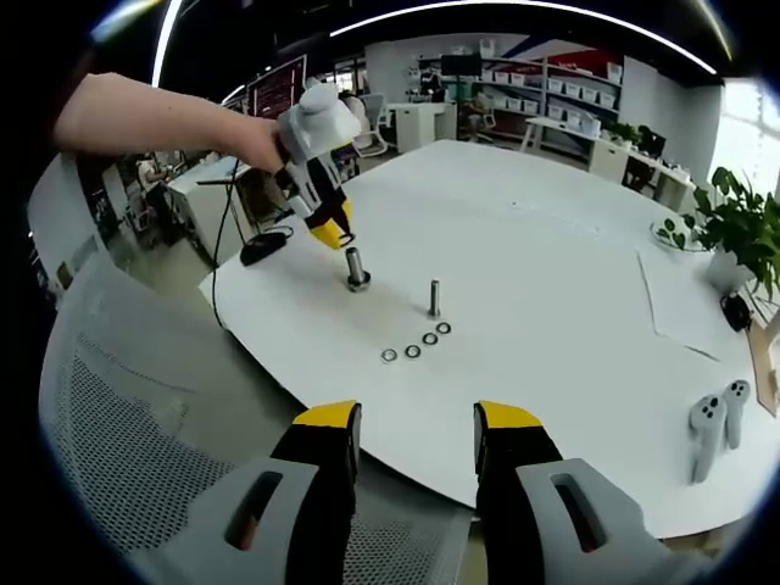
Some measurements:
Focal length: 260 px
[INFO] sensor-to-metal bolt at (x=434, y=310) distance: 33.3cm
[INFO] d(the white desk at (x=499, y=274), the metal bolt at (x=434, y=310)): 13.3cm
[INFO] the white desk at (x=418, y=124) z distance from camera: 298.9cm
